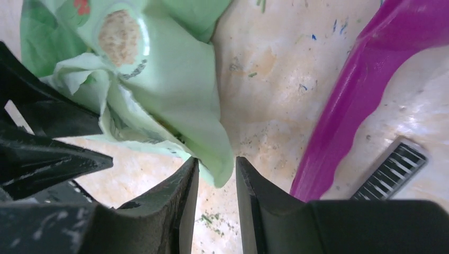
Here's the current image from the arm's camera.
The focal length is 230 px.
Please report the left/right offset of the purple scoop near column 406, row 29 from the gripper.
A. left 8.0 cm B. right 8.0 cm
B.
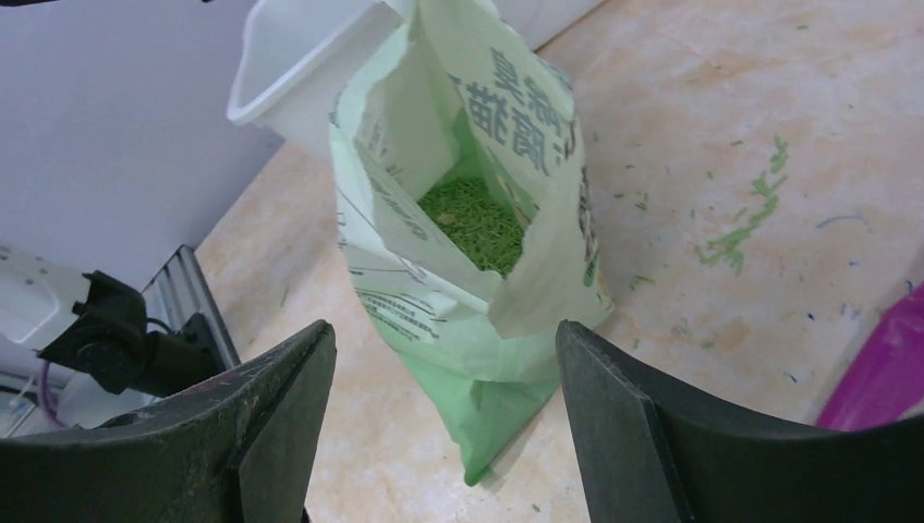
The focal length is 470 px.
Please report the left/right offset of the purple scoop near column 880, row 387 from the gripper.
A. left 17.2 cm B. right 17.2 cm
B.
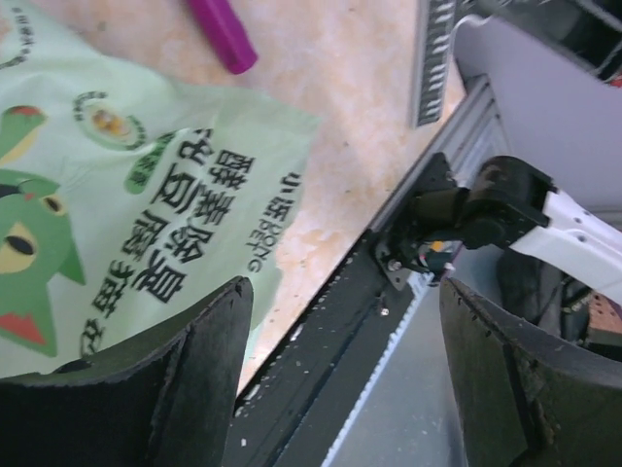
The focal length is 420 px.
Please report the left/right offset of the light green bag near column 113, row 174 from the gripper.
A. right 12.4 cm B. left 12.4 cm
B.
